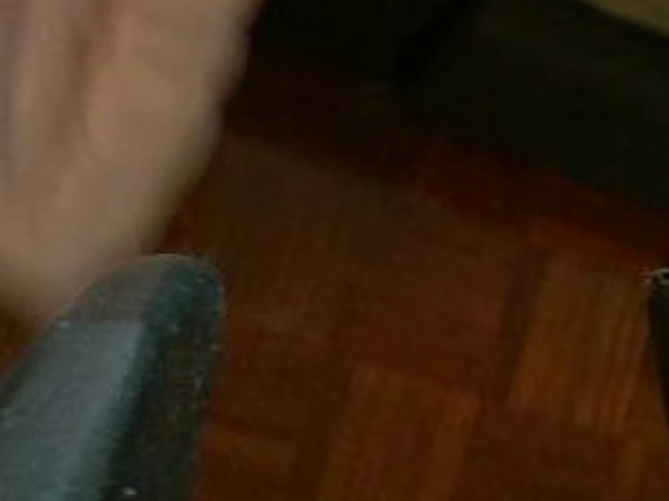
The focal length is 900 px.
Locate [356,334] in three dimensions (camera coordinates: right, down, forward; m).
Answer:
(0.019, 0.072, 0.761)

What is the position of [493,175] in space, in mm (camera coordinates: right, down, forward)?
(144, -68, 793)

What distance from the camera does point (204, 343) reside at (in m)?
0.089

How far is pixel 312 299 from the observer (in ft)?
2.463

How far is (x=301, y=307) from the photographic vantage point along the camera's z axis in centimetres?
74.8

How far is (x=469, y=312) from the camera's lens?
78.5 cm

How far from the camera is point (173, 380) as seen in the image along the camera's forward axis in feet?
0.247

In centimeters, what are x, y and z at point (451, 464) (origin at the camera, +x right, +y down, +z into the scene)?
(10.3, 19.0, 77.8)

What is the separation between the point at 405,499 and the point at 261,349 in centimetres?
18.5

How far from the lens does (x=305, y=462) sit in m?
0.747

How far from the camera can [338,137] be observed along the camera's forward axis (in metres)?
0.762

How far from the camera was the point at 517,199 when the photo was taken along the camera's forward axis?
2.613 feet

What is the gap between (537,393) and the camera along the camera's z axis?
79.6cm
